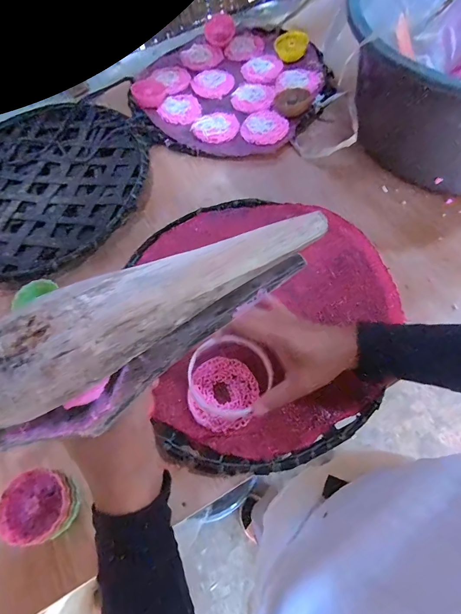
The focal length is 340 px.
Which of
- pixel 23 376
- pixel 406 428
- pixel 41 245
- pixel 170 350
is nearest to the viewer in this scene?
pixel 23 376

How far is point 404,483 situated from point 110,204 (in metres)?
0.50

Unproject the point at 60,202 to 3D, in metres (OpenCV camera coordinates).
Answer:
(-0.261, -0.160, 0.524)

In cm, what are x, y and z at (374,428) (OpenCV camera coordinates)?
(51.4, 43.4, 121.8)

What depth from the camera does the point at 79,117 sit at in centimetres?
61.1

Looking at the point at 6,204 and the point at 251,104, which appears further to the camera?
the point at 251,104

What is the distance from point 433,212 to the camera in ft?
1.63

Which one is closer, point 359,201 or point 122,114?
point 359,201

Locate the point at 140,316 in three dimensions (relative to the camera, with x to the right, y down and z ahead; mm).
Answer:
(-44, 5, 168)

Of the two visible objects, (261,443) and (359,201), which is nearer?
(261,443)

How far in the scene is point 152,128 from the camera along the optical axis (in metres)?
0.59

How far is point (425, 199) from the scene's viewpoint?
0.51 metres

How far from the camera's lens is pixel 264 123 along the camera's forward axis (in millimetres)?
572

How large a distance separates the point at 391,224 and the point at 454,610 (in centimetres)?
43.7

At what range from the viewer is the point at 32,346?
6.61 inches

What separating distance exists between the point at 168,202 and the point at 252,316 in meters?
0.28

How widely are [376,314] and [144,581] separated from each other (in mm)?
348

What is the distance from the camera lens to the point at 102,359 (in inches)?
6.54

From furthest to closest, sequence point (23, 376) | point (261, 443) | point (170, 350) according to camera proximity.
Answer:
point (261, 443) > point (170, 350) > point (23, 376)

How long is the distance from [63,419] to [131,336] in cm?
7.5

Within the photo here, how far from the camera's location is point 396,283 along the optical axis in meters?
0.43

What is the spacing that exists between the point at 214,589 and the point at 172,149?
4.056ft

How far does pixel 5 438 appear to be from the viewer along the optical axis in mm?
197
